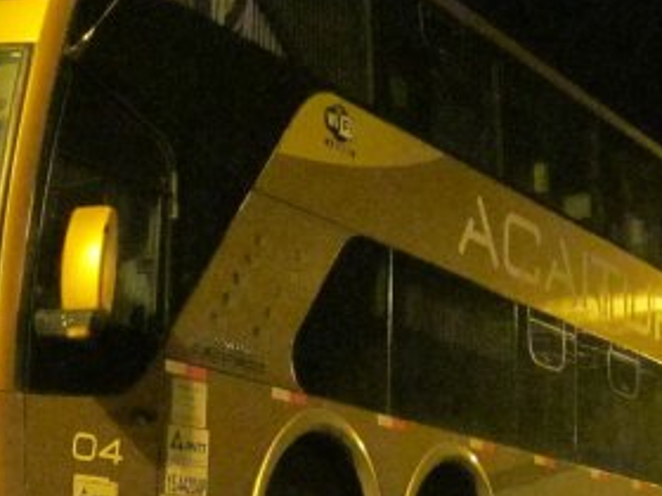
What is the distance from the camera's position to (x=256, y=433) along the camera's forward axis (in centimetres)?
821

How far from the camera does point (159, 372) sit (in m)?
7.56

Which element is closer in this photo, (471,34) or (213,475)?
(213,475)

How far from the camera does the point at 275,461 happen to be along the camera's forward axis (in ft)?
27.3

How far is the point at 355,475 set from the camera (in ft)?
29.9

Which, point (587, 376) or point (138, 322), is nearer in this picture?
point (138, 322)

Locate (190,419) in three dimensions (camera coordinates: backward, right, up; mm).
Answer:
(-7752, -685, -834)

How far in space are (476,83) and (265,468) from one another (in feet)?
12.8

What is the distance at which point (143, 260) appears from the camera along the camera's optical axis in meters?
7.66

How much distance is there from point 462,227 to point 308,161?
6.19 ft

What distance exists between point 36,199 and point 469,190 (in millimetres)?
4184

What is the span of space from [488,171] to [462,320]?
1.16 m

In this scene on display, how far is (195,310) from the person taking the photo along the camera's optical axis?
786cm

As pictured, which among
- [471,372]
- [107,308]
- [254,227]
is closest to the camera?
[107,308]

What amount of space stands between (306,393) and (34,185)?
7.51 ft

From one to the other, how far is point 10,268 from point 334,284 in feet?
8.36

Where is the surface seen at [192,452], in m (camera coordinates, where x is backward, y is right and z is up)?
(-7.74, -0.67, -0.99)

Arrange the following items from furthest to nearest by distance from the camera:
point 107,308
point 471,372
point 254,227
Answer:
point 471,372
point 254,227
point 107,308

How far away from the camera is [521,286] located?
439 inches

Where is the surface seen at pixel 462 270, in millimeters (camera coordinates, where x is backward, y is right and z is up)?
(-10419, 847, -145)

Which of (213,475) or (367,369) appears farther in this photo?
(367,369)

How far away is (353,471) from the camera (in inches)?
358

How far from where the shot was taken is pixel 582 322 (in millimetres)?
12014
